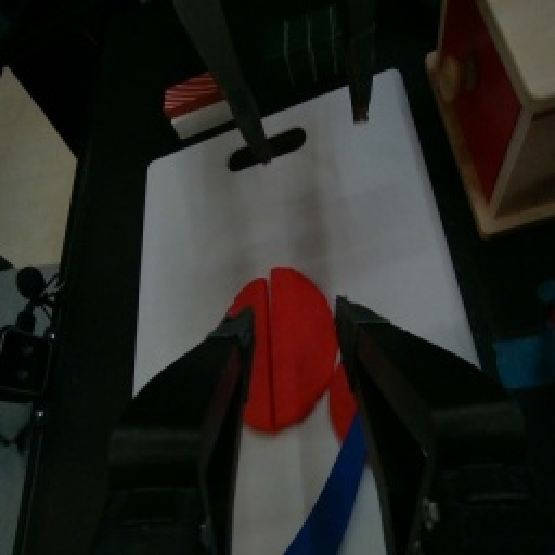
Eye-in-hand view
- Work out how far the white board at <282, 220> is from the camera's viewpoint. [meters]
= 0.310
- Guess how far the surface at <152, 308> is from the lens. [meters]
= 0.316
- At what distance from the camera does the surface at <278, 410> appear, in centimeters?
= 24.7
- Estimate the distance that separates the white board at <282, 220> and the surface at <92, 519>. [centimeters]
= 24.0
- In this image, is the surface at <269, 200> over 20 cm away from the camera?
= Yes.
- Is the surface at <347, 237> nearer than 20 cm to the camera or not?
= No.
